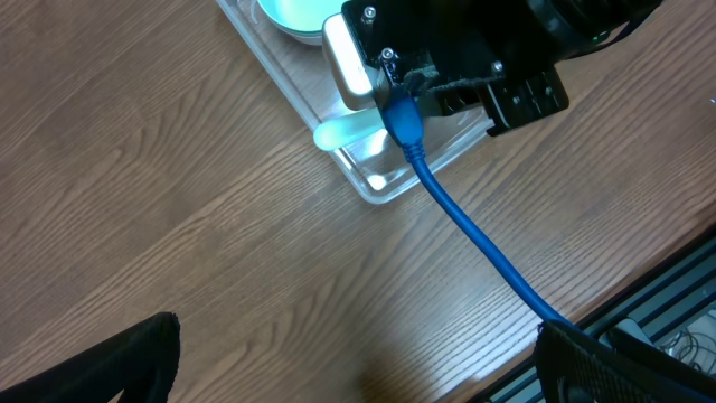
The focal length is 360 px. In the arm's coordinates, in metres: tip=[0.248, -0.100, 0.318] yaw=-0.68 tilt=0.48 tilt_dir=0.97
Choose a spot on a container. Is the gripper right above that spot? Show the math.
Container: at (371, 162)
Where the gripper would land: (370, 237)
Offset right in the picture ≈ 0.001 m
Offset up in the picture ≈ 0.087 m
Picture right, in the arm's axes = (cos(yaw), sin(yaw)) = (cos(-0.68), sin(-0.68)) = (0.778, -0.629)
Picture up, in the arm's axes = (-sin(yaw), cos(yaw)) = (0.629, 0.778)
Move = offset right × picture right + offset up × picture up = 0.001 × (0.778, -0.629) + 0.087 × (0.629, 0.778) = (0.056, 0.067) m
New position = tip + move = (0.248, -0.100) + (0.056, 0.067) = (0.304, -0.033) m
Distance to move = √(0.056² + 0.067²) = 0.087 m
Lined up (within 0.02 m)? 0.087 ≥ 0.02, so no
